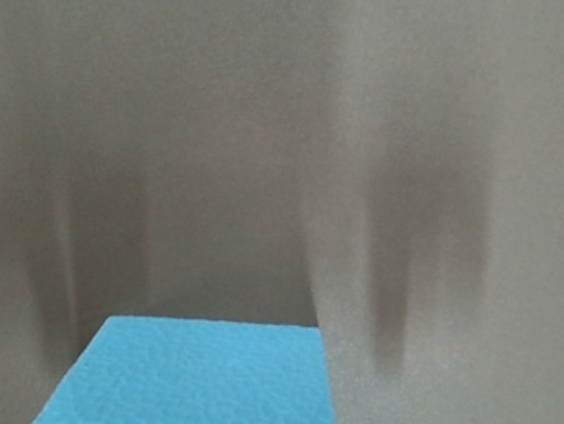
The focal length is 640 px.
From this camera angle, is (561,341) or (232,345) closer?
(232,345)

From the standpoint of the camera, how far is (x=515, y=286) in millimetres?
177

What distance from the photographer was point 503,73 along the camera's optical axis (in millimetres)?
166

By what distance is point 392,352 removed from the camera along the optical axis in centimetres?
18.0

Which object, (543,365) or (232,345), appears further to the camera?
(543,365)

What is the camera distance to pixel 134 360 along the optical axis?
0.479 ft

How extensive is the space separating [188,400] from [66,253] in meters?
0.066

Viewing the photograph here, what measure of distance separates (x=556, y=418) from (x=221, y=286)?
0.345 ft

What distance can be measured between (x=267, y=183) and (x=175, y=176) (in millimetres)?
25

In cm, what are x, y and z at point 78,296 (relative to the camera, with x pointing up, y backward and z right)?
(-2.4, -17.5, -5.7)

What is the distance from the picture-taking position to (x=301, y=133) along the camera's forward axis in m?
0.168

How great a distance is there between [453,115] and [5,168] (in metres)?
0.119

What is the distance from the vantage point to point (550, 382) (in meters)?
0.182

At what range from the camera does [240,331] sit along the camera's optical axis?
17.0cm

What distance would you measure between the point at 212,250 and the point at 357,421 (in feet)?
0.215

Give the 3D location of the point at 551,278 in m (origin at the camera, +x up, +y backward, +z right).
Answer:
(-0.019, -0.176, 0.075)

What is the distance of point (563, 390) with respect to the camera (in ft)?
0.598

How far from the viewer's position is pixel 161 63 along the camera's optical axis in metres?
0.164

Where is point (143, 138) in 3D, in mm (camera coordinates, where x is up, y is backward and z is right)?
(19, -168, -36)

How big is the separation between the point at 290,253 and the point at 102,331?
2.10 inches
